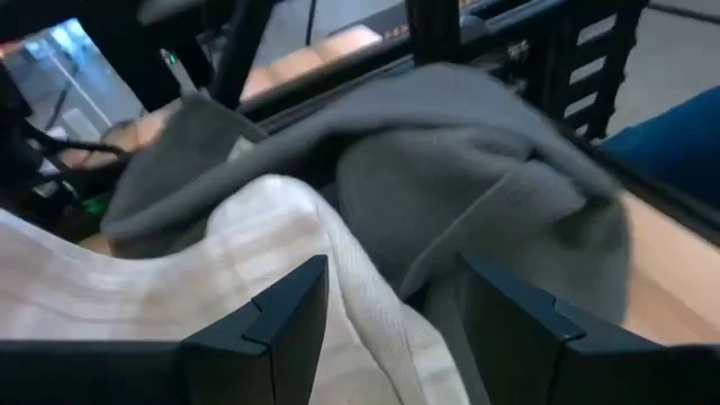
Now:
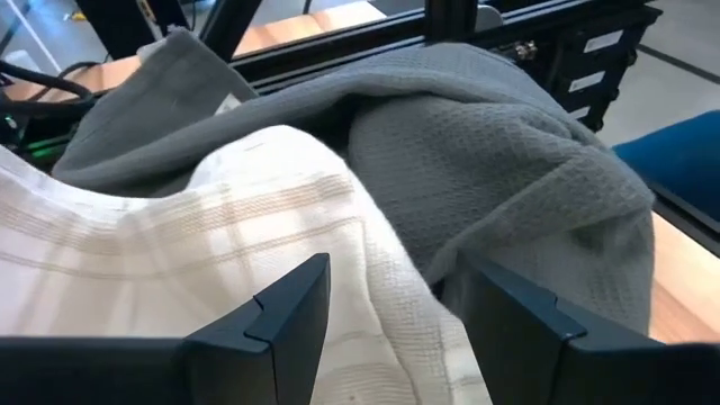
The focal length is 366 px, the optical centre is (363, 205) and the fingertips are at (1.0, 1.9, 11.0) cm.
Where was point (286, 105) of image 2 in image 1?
[280, 149]
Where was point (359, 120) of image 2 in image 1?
[343, 156]
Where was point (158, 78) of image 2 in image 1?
[177, 137]
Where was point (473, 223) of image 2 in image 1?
[435, 238]
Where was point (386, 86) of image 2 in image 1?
[359, 124]
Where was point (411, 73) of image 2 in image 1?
[380, 110]
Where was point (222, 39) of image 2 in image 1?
[231, 87]
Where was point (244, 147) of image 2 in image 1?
[242, 200]
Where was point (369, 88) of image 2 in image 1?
[346, 127]
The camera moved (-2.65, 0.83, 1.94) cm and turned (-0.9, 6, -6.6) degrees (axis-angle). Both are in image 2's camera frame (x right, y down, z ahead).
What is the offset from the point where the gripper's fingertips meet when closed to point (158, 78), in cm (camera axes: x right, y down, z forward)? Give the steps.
Match in image 1: (177, 137)
Lens distortion: small
Without the rotation = (177, 137) rotated by (0.9, -6, 6.6) degrees = (135, 102)
Disparity in y = 102 - 78 = 24 px
Pixels from centre = 102 - 205 = -103 px
Depth = (focal length × move down - pixels from centre × move ahead) / disparity = (366 × 0.83 - (-103) × 1.94) / 24 = (303.78 - (-199.82)) / 24 = 503.6 / 24 = 21.0 cm
Right of the camera ≈ -11.9 cm
Down from the camera ≈ -7.4 cm
Offset = (right, down, depth) - fingertips = (-11.9, -7.4, 21.0) - (1.0, 1.9, 11.0) = (-12.9, -9.3, 10.0) cm
Between the fingers? no
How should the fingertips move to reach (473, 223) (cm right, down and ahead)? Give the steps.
Match in image 1: (435, 238)
Lens distortion: small
Without the rotation = (435, 238) rotated by (0.9, -6, 6.6) degrees = (392, 238)
Disparity in x = 392 - 473 = -81 px
Pixels from centre = 392 - 363 = 29 px
Depth = (focal length × move right - pixels from centre × move ahead) / disparity = (366 × (-2.65) - 29 × 1.94) / (-81) = (-969.9 - 56.26) / (-81) = -1026.16 / (-81) = 12.7 cm
Right of the camera = (x - centre x) × depth / focal length = (473 - 363) × 12.7 / 366 = 3.8 cm
Down from the camera = (y - centre y) × depth / focal length = (223 - 205) × 12.7 / 366 = 0.6 cm
Offset = (right, down, depth) - fingertips = (3.8, 0.6, 12.7) - (1.0, 1.9, 11.0) = (2.8, -1.3, 1.7) cm
Between the fingers? no
